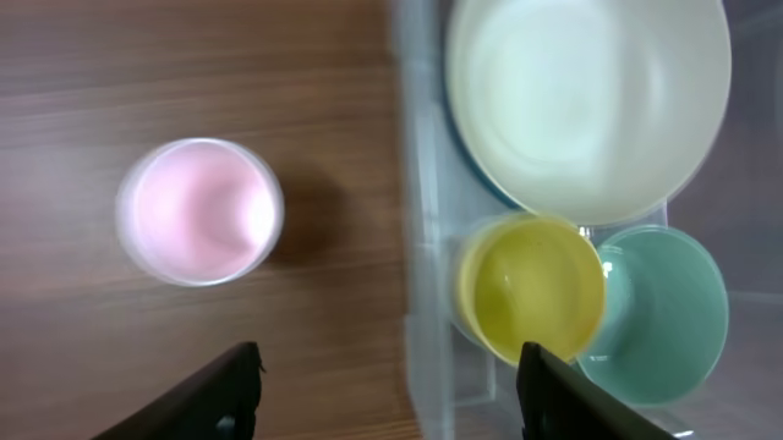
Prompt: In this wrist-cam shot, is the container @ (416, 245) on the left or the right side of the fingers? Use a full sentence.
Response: The container @ (416, 245) lies to the gripper's right.

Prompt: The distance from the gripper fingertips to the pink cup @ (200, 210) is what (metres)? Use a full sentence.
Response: The straight-line distance between the gripper tips and the pink cup @ (200, 210) is 0.195 m.

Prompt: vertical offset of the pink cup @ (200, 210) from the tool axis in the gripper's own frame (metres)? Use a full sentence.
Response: The up/down offset of the pink cup @ (200, 210) from the tool axis, in the gripper frame, is 0.030 m down.

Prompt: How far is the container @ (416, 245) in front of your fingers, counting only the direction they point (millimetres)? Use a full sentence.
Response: Measured along the approach axis, the fingertips are short of the container @ (416, 245) by 202 mm.

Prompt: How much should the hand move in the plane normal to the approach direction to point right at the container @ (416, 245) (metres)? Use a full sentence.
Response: Aligning the claw with the container @ (416, 245) in gripper coordinates takes 0.019 m right and 0.082 m down.

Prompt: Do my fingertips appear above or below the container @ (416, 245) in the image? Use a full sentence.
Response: The fingertips appear below the container @ (416, 245) in the image.

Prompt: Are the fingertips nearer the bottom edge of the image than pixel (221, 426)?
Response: No.

